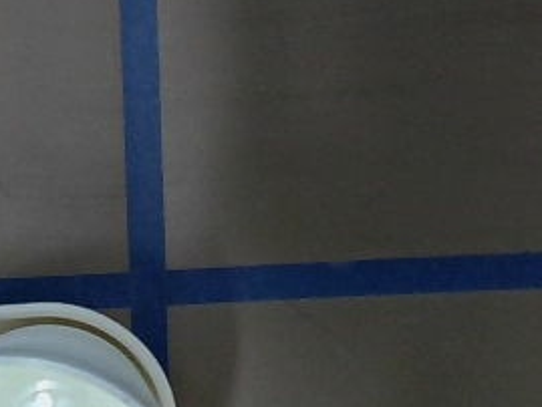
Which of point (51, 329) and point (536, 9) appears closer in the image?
point (51, 329)

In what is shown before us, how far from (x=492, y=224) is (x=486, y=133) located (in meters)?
0.024

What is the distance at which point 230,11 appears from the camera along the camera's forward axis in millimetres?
250

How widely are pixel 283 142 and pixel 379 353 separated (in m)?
0.064

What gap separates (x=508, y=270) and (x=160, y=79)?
0.108 metres

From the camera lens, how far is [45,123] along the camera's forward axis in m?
0.246

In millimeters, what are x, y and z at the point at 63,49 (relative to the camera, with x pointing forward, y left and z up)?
(245, 55, 41)

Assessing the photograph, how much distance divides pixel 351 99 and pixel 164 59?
0.051m

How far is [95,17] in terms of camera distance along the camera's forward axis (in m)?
0.246

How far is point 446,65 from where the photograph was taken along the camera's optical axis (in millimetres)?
259

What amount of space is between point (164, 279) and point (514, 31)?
113mm

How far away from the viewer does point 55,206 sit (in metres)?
0.248

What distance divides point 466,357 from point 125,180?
0.347 ft

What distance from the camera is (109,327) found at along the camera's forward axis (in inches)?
9.47

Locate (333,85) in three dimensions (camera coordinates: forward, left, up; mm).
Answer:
(255, -16, 31)

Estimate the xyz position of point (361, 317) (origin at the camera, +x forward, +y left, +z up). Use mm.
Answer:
(261, -25, -31)

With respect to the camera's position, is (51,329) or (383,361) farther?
(383,361)

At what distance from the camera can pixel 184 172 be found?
25.2cm

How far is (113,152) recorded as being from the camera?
249mm

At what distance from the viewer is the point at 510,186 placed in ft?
0.863
